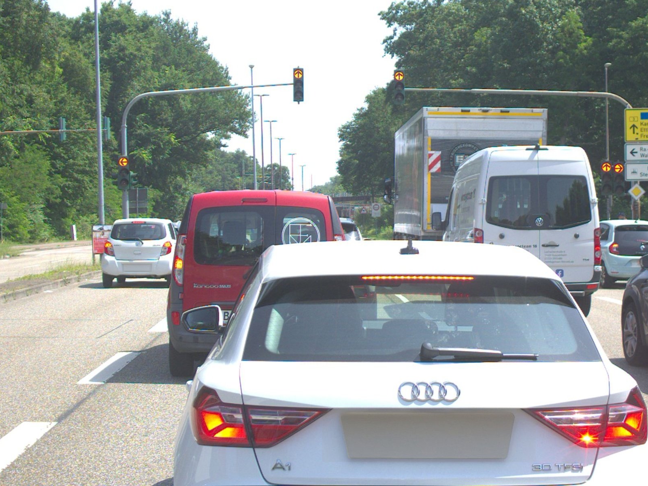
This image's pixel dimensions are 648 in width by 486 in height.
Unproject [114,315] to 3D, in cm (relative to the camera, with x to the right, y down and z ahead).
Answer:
(-325, 112, 2158)

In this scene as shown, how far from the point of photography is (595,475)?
14.8 ft

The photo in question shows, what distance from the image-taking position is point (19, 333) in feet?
59.2

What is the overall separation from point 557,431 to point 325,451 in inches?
29.8

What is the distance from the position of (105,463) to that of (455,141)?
21.0m

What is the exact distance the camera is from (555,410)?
4444mm

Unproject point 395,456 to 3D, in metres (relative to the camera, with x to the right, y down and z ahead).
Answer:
(0.23, 0.68, 4.44)

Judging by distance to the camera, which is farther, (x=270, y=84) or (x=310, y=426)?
(x=270, y=84)

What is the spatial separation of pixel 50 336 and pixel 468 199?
885cm

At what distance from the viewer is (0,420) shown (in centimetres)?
1034

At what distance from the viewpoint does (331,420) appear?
445 centimetres

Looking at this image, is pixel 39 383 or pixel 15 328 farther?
pixel 15 328

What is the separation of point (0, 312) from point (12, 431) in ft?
40.3

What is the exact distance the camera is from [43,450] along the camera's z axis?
30.1 ft

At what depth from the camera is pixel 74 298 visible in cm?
2558

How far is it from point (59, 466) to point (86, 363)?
604 cm

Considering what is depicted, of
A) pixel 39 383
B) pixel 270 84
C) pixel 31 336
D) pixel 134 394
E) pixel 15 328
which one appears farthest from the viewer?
pixel 270 84

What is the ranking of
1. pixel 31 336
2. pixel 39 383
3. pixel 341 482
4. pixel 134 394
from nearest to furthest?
1. pixel 341 482
2. pixel 134 394
3. pixel 39 383
4. pixel 31 336

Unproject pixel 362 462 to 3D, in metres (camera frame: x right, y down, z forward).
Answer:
(0.12, 0.70, 4.46)

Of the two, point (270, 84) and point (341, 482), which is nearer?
point (341, 482)

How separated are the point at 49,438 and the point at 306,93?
3832cm

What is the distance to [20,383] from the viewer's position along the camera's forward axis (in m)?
12.7

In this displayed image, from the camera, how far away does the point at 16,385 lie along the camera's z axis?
12527mm
